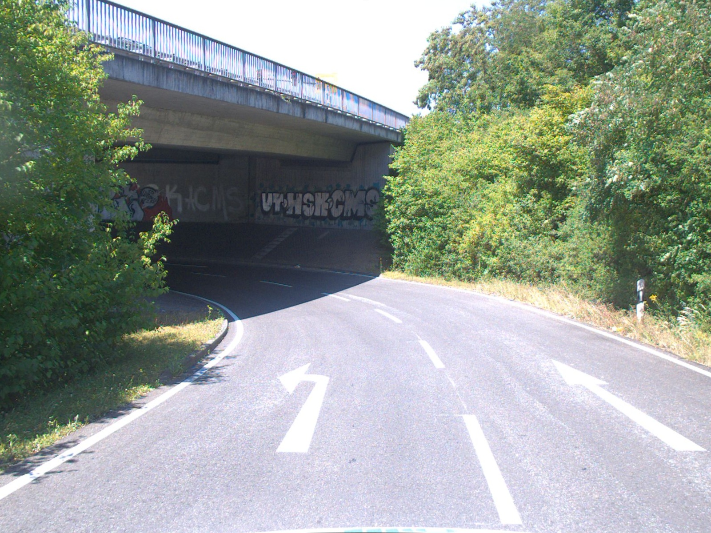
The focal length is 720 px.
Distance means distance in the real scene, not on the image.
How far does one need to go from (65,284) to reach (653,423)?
6.69 m

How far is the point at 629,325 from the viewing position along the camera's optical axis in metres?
13.9

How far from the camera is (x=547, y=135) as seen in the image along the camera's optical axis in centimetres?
2404

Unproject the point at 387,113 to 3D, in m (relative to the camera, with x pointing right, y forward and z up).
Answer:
(1.65, 36.33, 7.39)

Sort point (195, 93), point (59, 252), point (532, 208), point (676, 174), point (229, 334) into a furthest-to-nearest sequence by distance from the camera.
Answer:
point (532, 208)
point (195, 93)
point (229, 334)
point (676, 174)
point (59, 252)

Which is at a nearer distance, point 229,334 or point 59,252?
point 59,252

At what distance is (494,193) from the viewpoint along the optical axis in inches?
992

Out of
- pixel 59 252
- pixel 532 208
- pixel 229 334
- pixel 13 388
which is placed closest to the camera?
pixel 13 388

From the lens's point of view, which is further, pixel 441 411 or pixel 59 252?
pixel 59 252

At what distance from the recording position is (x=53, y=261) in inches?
355

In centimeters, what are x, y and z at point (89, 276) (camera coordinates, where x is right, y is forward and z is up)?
(-331, 897, -11)

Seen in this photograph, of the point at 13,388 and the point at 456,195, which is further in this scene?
the point at 456,195

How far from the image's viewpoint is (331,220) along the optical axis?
1609 inches

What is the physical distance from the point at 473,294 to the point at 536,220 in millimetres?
3561

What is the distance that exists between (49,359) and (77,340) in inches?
35.7

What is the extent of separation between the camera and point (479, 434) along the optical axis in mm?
6415

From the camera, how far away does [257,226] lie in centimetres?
4316

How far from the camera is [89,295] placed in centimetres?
842

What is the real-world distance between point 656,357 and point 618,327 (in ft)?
10.6

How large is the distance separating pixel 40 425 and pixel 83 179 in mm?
3181

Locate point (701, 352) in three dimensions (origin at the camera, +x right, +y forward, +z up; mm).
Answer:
(5145, 10613, -1225)

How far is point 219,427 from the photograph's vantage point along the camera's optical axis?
665 cm

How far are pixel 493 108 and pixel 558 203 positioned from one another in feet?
49.8
